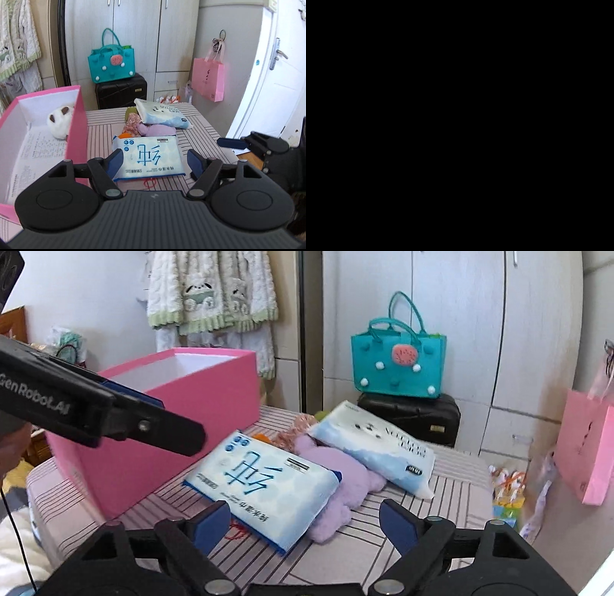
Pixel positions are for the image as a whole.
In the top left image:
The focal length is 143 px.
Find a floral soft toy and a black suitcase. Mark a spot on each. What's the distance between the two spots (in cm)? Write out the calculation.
Floral soft toy: pixel (132, 125), depth ≈ 30.8 cm
Black suitcase: pixel (121, 93), depth ≈ 91.3 cm
Offset in the image plane ≈ 23.9 cm
Depth offset = 91.3 - 30.8 = 60.5 cm
Total distance = √(offset in the image plane² + depth offset²) = √(23.9² + 60.5²) = 65.0 cm
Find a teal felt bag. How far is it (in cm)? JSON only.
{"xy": [112, 61], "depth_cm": 79.4}
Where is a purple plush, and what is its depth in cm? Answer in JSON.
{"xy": [159, 131], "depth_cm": 30.5}
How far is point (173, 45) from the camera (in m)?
1.06
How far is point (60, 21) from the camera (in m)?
0.51
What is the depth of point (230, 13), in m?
0.65
